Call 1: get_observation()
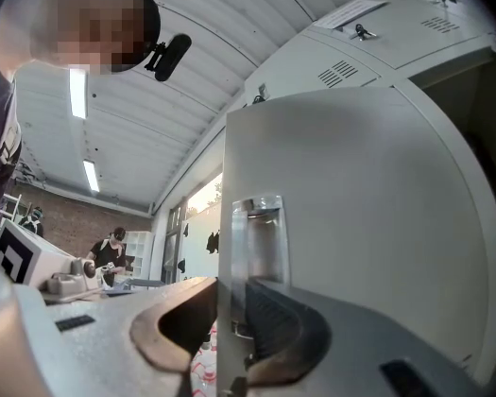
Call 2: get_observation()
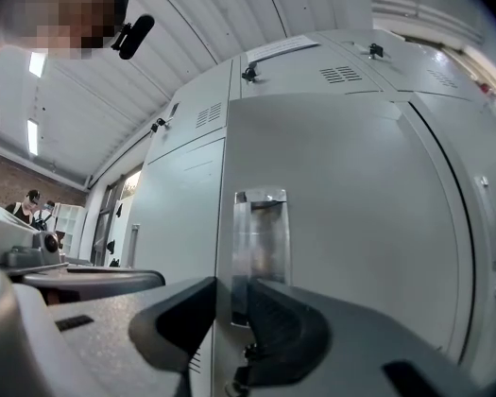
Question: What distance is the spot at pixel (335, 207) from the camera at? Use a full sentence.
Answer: The spot at pixel (335, 207) has a depth from the camera of 0.12 m.

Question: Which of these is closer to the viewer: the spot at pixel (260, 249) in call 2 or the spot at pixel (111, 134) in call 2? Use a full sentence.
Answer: Comparing the spot at pixel (260, 249) in call 2 with the spot at pixel (111, 134) in call 2, the nearer to the camera is the spot at pixel (260, 249) in call 2.

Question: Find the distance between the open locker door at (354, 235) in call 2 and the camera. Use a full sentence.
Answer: In camera coordinates, the open locker door at (354, 235) in call 2 has a depth of 0.11 m.

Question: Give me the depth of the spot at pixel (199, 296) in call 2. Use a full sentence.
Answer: The spot at pixel (199, 296) in call 2 is at a depth of 0.07 m.

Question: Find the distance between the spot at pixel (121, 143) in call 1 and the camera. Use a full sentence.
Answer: By my estimate, the spot at pixel (121, 143) in call 1 is 1.71 m from the camera.

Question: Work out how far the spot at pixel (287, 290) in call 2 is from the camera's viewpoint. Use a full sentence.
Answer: From the lens, the spot at pixel (287, 290) in call 2 is about 0.08 m away.

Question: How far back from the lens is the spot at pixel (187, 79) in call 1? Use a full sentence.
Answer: The range from the camera to the spot at pixel (187, 79) in call 1 is 1.21 m.

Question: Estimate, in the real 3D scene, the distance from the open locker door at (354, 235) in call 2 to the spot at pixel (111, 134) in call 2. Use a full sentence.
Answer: The open locker door at (354, 235) in call 2 and the spot at pixel (111, 134) in call 2 sit about 2.95 m from each other.

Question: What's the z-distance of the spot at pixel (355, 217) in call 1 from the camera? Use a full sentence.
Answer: In camera coordinates, the spot at pixel (355, 217) in call 1 has a depth of 0.08 m.

